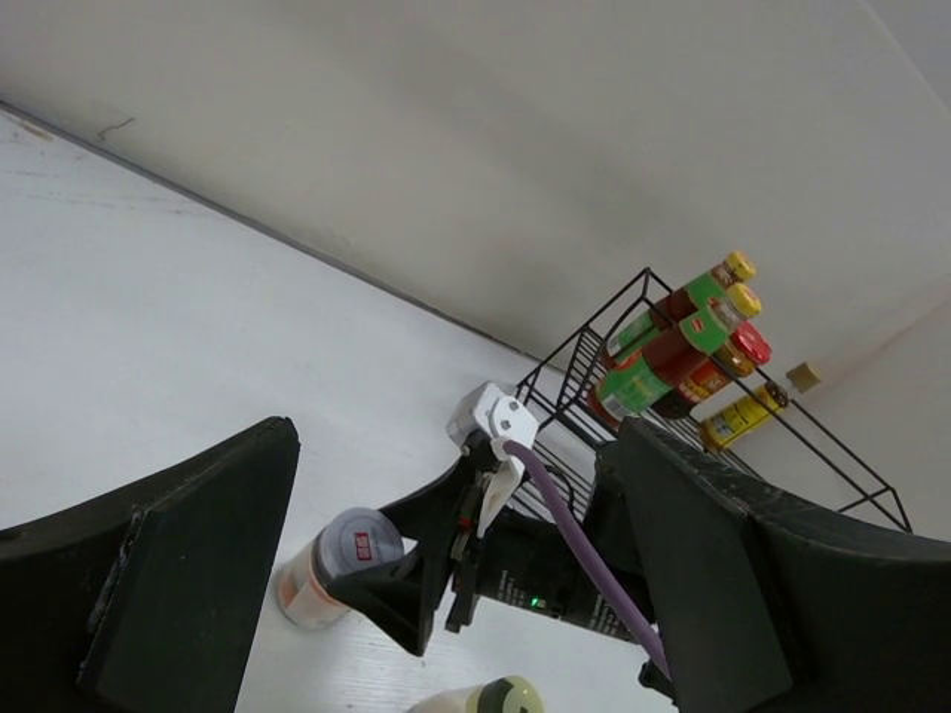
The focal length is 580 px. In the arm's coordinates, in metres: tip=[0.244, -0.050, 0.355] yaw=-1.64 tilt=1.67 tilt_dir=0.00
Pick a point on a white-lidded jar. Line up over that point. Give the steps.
White-lidded jar: at (361, 541)
Spot straight below the gripper: below the picture
Error right in the picture ≈ 0.082 m
Error up in the picture ≈ 0.113 m
Picture right, in the arm's axes = (cos(yaw), sin(yaw)) = (cos(-1.64), sin(-1.64)) = (-0.069, -0.998)
Picture up, in the arm's axes = (-sin(yaw), cos(yaw)) = (0.998, -0.069)
Move = error right × picture right + error up × picture up = 0.082 × (-0.069, -0.998) + 0.113 × (0.998, -0.069) = (0.107, -0.090) m
Target = tip + move = (0.244, -0.050) + (0.107, -0.090) = (0.351, -0.140) m
Distance to move = √(0.107² + (-0.090)²) = 0.140 m
Lined up already (within 0.02 m)? 0.140 ≥ 0.02, so no
